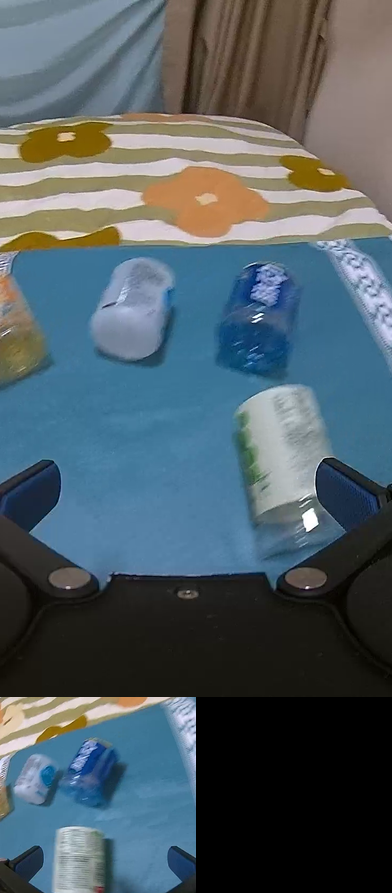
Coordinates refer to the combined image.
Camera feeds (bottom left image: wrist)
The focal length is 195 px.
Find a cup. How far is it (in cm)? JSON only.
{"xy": [80, 860], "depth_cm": 21.2}
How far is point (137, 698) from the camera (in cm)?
61.7
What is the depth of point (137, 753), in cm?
31.0
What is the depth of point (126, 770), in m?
0.305
